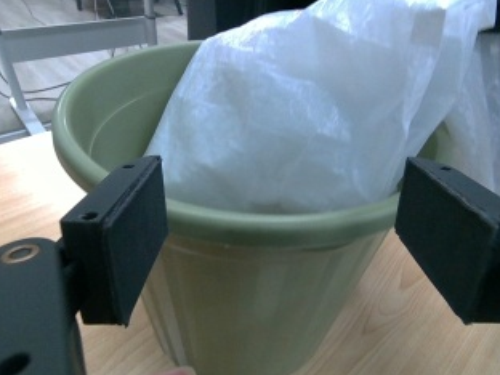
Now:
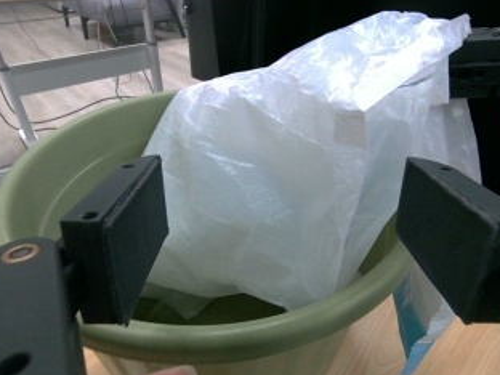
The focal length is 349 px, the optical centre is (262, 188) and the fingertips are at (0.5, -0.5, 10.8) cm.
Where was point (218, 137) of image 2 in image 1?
[281, 56]
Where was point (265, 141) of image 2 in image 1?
[330, 56]
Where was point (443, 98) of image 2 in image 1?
[490, 22]
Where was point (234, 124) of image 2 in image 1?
[299, 41]
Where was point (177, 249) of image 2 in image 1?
[225, 169]
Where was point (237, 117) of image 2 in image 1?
[304, 35]
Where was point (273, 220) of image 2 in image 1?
[330, 130]
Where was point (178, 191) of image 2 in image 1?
[225, 116]
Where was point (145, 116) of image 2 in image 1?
[172, 62]
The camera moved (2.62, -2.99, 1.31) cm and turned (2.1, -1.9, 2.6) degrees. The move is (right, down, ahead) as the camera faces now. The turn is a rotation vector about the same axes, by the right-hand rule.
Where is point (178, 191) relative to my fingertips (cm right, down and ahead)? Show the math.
Match in image 1: (225, 116)
Lens distortion: small
Without the rotation = (225, 116) rotated by (-2.1, 1.9, -2.6) degrees = (234, 131)
Parallax in y = 131 − 191 = -60 px
Pixels from centre = 131 − 188 = -57 px
Depth = (focal length × move down − pixels from centre × move ahead) ÷ parallax = (349 × (-2.99) − (-57) × 1.31) ÷ (-60) = (-1043.51 − (-74.67)) ÷ (-60) = -968.84 ÷ (-60) = 16.1 cm
Right of the camera = (x − centre x) × depth ÷ focal length = (178 − 262) × 16.1 ÷ 349 = -3.9 cm
Down from the camera = (y − centre y) × depth ÷ focal length = (191 − 188) × 16.1 ÷ 349 = 0.1 cm
From the fingertips = (right, down, depth) − fingertips = (-3.9, 0.1, 16.1) − (0.5, -0.5, 10.8) = (-4.4, 0.6, 5.3) cm
If I closed now, would that point be between the fingertips? no
